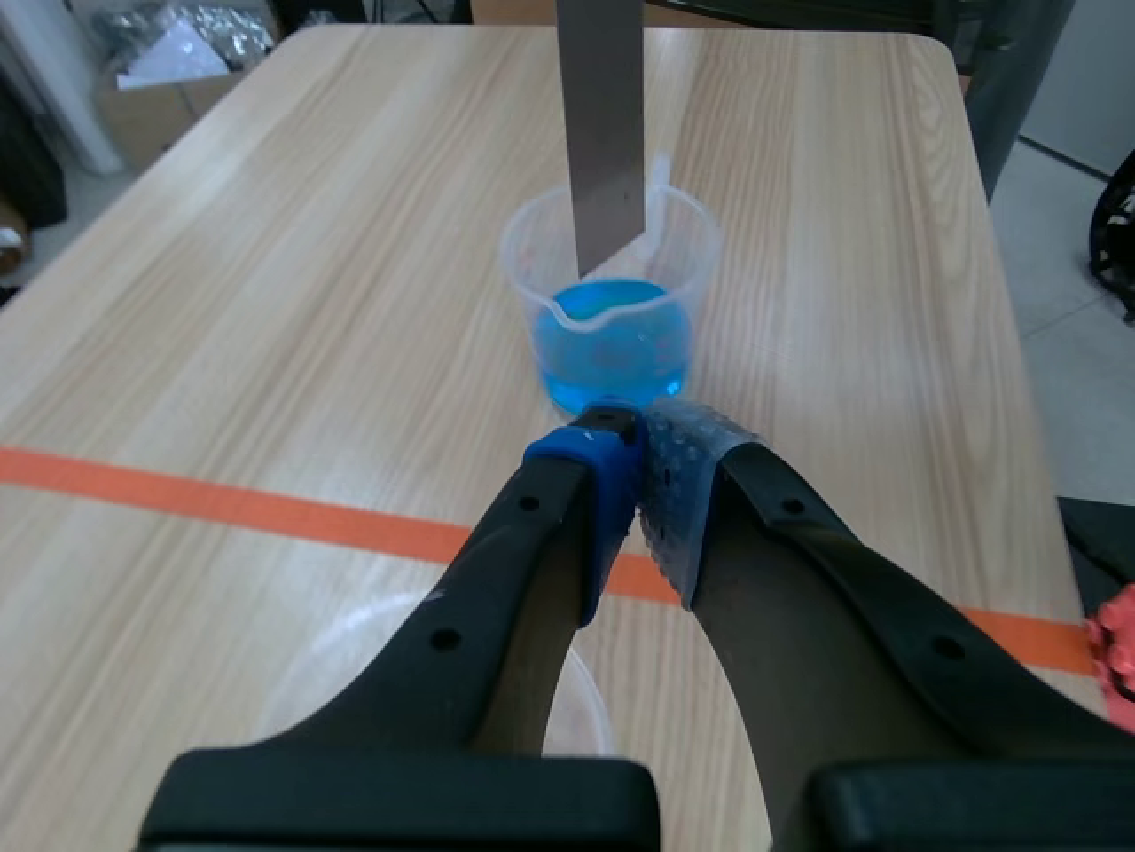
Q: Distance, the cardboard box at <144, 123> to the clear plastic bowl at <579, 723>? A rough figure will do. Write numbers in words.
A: Two hundred twenty-four centimetres
